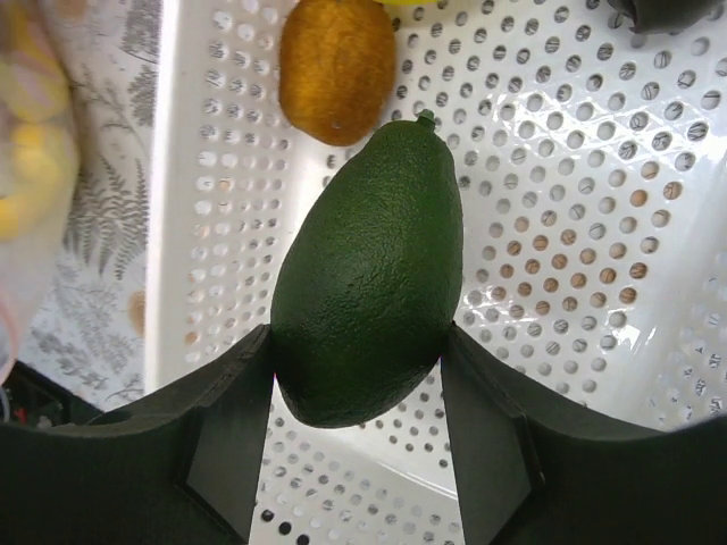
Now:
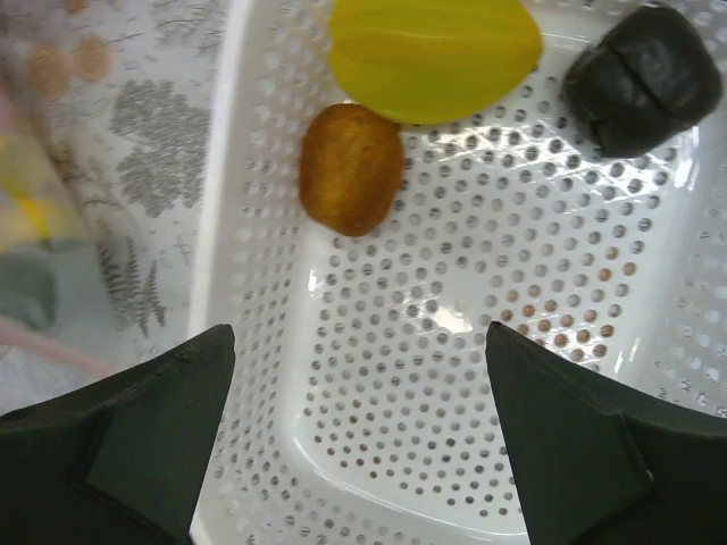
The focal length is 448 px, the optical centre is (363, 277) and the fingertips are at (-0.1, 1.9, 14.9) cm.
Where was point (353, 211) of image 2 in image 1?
[329, 109]
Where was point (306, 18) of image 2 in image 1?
out of view
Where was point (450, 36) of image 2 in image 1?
out of view
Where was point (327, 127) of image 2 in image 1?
[303, 11]
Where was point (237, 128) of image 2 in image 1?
[190, 12]
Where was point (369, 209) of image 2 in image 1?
[347, 107]
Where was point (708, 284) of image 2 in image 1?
out of view
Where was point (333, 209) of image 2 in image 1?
[307, 107]
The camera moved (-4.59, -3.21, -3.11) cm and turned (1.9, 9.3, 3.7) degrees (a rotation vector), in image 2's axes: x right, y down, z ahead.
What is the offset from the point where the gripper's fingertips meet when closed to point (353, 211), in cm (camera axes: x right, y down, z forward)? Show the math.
Match in image 1: (329, 109)
Lens distortion: small
Without the rotation = (329, 109) rotated by (-1.9, -9.3, -3.7) degrees = (245, 126)
Disparity in x = 245 - 353 = -108 px
Pixels from centre = 245 - 363 = -118 px
Depth = (focal length × move right - pixels from centre × move ahead) / disparity = (448 × (-4.59) - (-118) × (-3.11)) / (-108) = (-2056.32 - 366.98) / (-108) = -2423.3 / (-108) = 22.4 cm
Right of the camera = (x - centre x) × depth / focal length = (353 - 363) × 22.4 / 448 = -0.5 cm
Down from the camera = (y - centre y) × depth / focal length = (211 - 277) × 22.4 / 448 = -3.3 cm
From the fingertips = (right, down, depth) - fingertips = (-0.5, -3.3, 22.4) - (-0.1, 1.9, 14.9) = (-0.4, -5.2, 7.5) cm
Between the fingers? no
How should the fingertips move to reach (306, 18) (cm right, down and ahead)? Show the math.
Match in image 1: out of view, so can't triangulate
Depth by eye ≈ 20.4 cm
Right of the camera = (x - centre x) × depth / focal length = (306 - 363) × 20.4 / 448 = -2.6 cm
Down from the camera = (y - centre y) × depth / focal length = (18 - 277) × 20.4 / 448 = -11.8 cm
From the fingertips = (right, down, depth) - fingertips = (-2.6, -11.8, 20.4) - (-0.1, 1.9, 14.9) = (-2.5, -13.7, 5.5) cm
Between the fingers? no
